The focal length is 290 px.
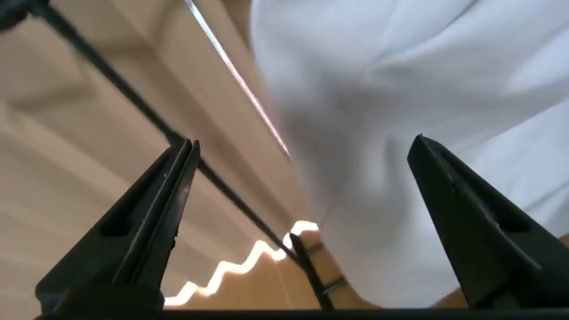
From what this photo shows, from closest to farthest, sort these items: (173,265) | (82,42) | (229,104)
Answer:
(82,42) → (229,104) → (173,265)

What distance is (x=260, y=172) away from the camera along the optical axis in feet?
3.30

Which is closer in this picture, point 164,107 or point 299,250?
point 164,107

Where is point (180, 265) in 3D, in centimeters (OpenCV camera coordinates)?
(-40.7, 42.5, 118.8)

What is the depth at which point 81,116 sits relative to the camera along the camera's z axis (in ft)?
2.13

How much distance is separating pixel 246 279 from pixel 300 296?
0.27 m

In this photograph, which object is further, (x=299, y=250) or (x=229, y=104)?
(x=299, y=250)

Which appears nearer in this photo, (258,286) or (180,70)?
(180,70)

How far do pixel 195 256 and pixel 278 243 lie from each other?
47.5 centimetres

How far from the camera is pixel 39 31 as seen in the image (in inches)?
21.17

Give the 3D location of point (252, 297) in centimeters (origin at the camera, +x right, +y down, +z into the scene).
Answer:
(-11.8, 57.6, 123.1)

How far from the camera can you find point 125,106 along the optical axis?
0.70m

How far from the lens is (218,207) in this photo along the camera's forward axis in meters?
1.06

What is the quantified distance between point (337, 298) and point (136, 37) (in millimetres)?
1030

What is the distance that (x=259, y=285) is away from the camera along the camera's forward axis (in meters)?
1.25

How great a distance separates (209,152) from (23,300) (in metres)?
0.84

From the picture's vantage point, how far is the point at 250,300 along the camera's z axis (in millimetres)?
1227

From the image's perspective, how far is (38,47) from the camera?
0.55m

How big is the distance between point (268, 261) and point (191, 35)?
100.0 cm

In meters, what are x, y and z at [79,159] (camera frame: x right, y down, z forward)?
(-0.485, -0.004, 0.705)

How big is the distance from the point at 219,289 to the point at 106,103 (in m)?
0.97

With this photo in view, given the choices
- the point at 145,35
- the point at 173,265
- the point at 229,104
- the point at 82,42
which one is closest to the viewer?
the point at 82,42

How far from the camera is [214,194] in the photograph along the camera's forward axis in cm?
100.3
